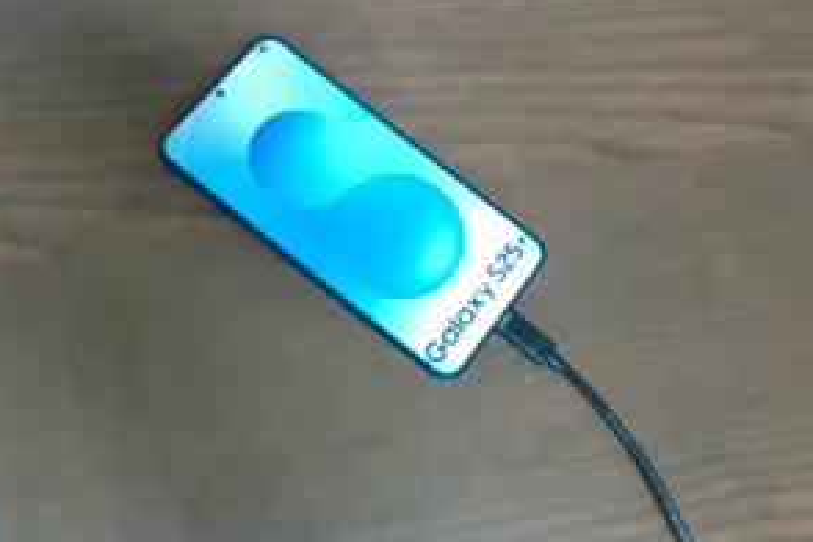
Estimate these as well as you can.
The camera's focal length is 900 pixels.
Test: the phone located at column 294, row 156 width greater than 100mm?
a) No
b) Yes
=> a
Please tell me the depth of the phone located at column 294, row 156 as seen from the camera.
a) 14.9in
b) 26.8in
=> a
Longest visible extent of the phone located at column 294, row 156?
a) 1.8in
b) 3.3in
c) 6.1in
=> c
